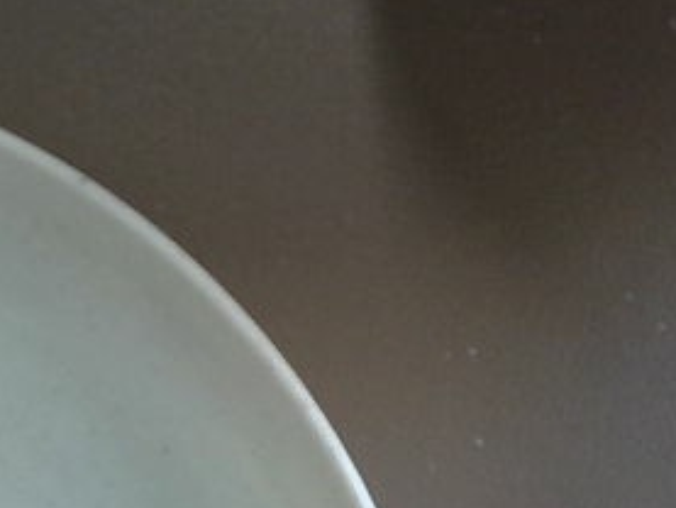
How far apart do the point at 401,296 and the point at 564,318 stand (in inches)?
0.95

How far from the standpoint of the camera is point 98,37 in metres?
0.17

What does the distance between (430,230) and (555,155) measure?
0.02 metres

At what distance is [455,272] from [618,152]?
0.03m

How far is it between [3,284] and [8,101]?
0.094ft

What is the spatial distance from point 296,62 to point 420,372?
0.163 feet

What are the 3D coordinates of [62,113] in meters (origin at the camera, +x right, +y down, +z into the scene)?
(-0.041, -0.021, 0.168)

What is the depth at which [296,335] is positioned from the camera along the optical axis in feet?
0.55

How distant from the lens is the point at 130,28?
168 mm

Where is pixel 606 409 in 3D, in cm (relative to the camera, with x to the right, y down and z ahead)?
(3.9, 2.3, 16.8)

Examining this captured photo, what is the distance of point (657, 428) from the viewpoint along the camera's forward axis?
168 mm

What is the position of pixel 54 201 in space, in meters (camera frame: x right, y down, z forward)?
(-0.038, -0.007, 0.149)

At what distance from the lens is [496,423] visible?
0.17 meters

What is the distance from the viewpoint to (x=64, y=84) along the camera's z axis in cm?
16.8

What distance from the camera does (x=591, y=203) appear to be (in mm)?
167

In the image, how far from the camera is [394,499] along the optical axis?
16.8 centimetres

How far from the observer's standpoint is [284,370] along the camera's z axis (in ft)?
0.48

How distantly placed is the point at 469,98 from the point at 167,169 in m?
0.05
